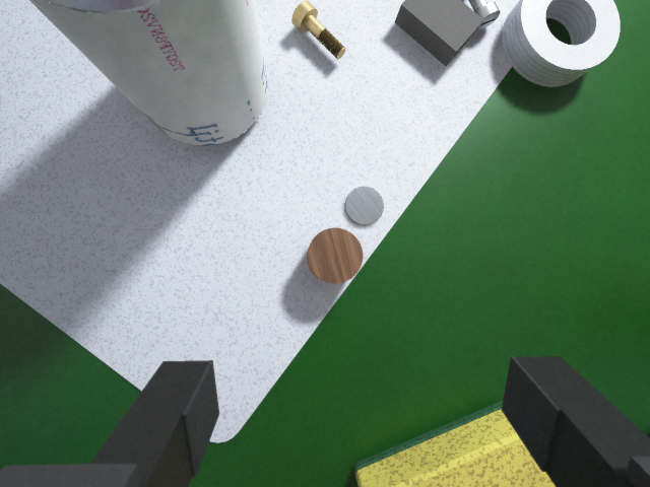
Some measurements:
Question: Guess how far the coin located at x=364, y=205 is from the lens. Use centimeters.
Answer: 20.1 cm

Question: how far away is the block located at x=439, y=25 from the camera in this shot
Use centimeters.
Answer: 20.0 cm

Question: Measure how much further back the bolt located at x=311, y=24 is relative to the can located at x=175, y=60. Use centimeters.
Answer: 8.0 cm

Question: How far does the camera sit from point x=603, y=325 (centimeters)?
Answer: 20.9 cm

